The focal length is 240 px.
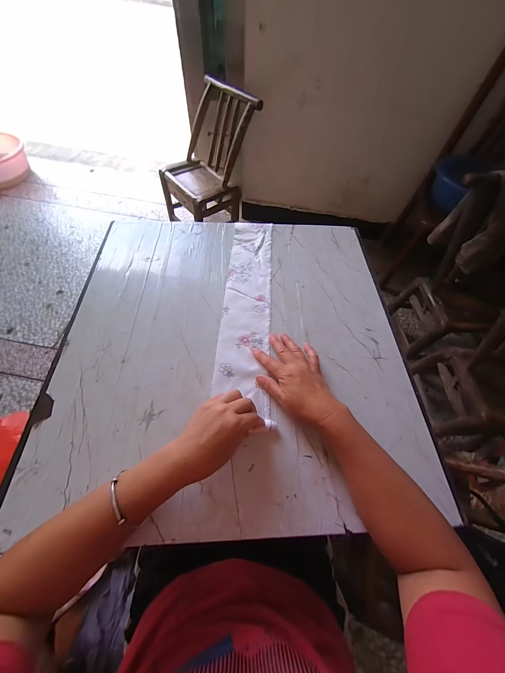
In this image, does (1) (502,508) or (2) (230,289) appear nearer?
(2) (230,289)

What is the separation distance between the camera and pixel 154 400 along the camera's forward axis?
0.373 metres

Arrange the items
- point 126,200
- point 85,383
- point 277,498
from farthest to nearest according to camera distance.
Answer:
point 126,200 > point 85,383 > point 277,498

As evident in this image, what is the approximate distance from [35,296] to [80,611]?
1243 mm

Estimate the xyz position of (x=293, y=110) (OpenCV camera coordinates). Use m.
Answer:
(0.202, -1.109, 1.168)

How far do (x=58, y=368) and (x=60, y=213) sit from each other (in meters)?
1.692

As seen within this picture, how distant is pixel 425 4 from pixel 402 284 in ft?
3.306

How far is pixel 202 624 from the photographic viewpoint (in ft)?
0.982

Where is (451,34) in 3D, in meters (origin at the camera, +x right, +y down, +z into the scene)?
(0.740, -1.125, 0.886)

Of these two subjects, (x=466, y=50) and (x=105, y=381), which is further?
(x=466, y=50)

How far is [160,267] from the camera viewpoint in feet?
1.667

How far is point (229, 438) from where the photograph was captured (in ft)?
0.945

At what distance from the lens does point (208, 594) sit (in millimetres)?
340

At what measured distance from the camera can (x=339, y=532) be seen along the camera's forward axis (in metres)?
0.308

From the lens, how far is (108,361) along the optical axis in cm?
39.9

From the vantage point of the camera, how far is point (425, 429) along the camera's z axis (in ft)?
1.232

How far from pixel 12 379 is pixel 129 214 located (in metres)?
1.116

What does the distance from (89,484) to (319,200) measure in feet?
5.457

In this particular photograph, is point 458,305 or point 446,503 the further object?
point 458,305

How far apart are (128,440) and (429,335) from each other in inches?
40.47

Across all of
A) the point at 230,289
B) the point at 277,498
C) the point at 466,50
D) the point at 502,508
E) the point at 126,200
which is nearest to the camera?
the point at 277,498

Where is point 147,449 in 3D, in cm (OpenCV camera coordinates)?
(-15.0, 16.0, 33.8)

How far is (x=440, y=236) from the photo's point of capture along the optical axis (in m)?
0.900
